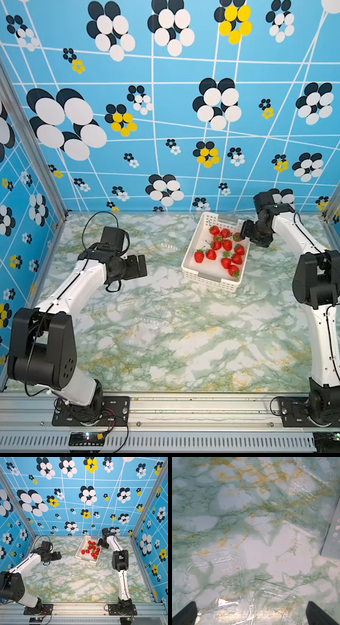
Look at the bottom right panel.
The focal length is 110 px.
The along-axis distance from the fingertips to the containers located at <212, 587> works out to 76 millimeters.
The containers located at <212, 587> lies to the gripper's left.
